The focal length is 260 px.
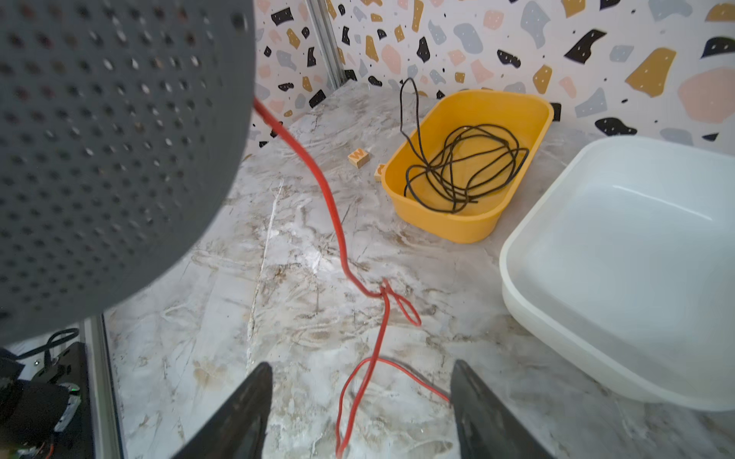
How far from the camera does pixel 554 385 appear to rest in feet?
0.762

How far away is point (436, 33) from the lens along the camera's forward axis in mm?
485

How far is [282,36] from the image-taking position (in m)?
0.619

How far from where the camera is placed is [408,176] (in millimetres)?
374

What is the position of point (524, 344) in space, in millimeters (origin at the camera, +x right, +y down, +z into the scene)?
(161, 109, 255)

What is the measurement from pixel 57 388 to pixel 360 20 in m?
0.782

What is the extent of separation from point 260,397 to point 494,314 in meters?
0.265

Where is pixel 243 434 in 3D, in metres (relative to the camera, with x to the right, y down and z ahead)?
(-0.033, 0.055, 0.073)

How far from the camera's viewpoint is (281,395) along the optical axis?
0.286 m

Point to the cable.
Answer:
(334,207)

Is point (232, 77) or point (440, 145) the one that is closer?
point (232, 77)

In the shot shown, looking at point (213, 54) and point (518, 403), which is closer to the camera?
point (213, 54)

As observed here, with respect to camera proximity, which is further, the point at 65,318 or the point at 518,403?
the point at 518,403

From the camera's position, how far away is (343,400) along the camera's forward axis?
0.268 m

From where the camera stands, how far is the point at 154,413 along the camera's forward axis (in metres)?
0.312

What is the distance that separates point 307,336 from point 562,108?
19.95 inches

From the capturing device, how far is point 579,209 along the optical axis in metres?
0.317

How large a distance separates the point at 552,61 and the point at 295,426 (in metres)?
0.569
